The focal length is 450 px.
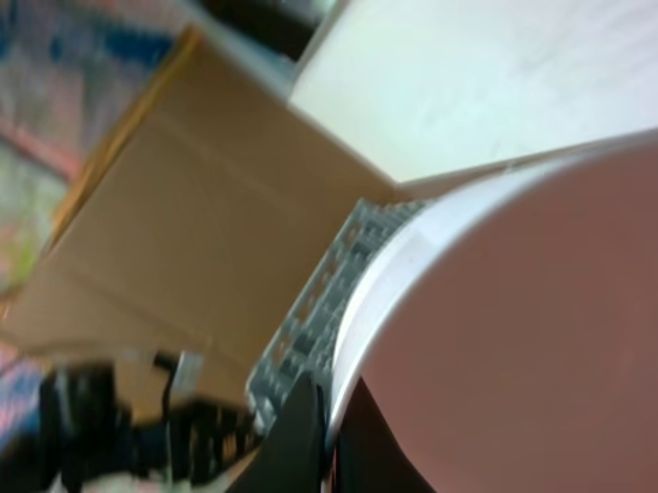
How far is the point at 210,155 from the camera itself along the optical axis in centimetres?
103.8

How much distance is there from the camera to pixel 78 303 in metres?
0.98

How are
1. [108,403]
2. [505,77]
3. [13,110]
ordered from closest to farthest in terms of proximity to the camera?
[108,403], [505,77], [13,110]

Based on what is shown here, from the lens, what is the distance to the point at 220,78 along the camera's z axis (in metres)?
1.05

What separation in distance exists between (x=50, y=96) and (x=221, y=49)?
1.313ft

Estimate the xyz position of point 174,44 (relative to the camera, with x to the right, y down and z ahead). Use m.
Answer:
(-0.365, -0.478, 1.036)

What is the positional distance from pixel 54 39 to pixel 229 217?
21.90 inches

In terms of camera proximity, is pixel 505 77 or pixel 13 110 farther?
pixel 13 110

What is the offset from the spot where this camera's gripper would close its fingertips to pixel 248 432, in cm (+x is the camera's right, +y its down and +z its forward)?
(-9.3, 18.6, 43.0)

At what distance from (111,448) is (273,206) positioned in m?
0.69

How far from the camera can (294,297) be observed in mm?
1102

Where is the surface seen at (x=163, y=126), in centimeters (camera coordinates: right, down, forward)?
(-38.5, -28.0, 102.6)

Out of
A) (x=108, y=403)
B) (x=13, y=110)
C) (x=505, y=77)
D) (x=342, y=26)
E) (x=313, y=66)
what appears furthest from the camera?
(x=13, y=110)

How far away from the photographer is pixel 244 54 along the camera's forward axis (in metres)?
1.06

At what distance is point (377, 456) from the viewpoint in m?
0.06

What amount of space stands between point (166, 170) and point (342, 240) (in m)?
0.44

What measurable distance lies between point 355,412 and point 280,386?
806mm

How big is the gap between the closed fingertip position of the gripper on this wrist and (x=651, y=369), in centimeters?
8.4

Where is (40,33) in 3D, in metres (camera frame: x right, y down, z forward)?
(-0.644, -0.476, 0.969)

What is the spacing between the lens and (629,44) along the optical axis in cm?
42.3

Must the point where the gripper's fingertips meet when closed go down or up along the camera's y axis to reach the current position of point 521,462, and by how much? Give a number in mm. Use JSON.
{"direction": "down", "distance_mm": 23}

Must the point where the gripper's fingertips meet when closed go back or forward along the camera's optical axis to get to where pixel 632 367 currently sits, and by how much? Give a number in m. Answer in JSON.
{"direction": "forward", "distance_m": 0.018}

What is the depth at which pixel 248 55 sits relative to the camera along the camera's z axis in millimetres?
1059

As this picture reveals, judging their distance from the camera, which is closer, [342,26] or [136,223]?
[342,26]

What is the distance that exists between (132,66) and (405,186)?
70.8 cm

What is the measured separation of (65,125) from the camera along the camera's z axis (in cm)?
98.9

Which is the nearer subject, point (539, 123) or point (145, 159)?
point (539, 123)
